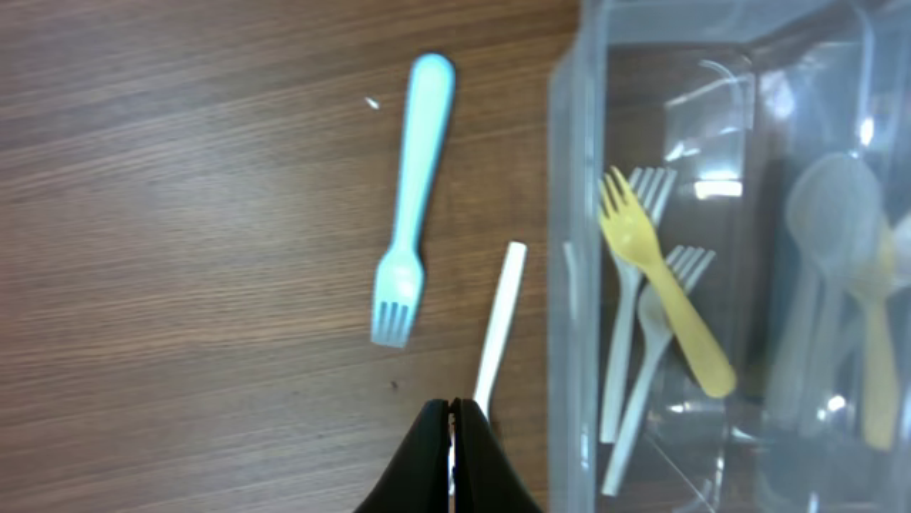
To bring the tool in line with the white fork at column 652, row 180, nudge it right.
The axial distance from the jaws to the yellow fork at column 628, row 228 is 17.0 cm.
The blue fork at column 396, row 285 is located 17.0 cm from the end effector's fingertips.
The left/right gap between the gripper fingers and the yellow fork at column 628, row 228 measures 9.8 cm to the right.
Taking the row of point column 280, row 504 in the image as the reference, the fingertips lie above it.
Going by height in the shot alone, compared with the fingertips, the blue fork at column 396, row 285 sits higher.
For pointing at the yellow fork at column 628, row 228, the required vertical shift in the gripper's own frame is down.
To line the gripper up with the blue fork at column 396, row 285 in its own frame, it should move 3.3 cm to the left and 5.7 cm down.
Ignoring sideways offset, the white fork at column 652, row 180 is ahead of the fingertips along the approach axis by 18.0 cm.
